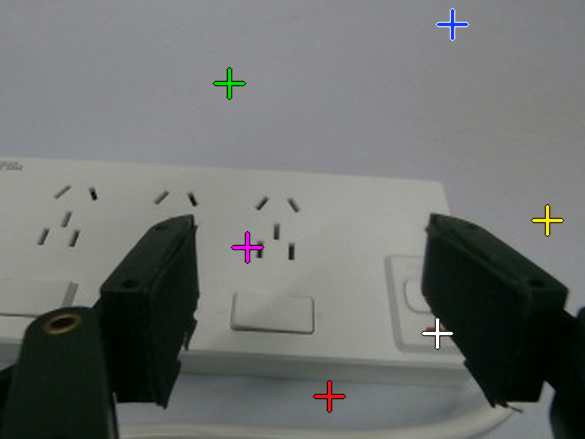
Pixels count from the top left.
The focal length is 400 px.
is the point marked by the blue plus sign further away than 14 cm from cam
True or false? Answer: true
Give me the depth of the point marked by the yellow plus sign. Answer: 21.4 cm
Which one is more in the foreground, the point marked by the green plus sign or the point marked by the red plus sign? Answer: the point marked by the red plus sign
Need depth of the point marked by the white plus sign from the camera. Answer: 14.3 cm
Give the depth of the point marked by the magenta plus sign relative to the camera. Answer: 15.9 cm
